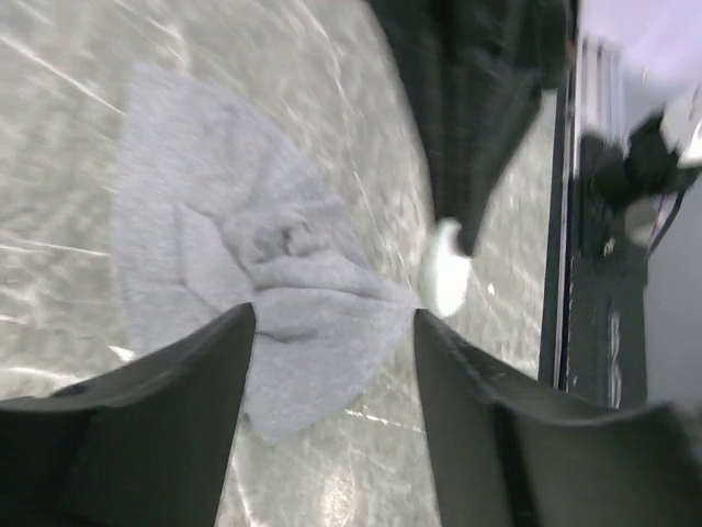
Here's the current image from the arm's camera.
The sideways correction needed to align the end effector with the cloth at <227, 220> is 0.111 m to the left.
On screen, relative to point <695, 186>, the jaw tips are lower.
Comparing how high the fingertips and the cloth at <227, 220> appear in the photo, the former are lower.
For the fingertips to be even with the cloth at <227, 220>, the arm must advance 0.207 m.
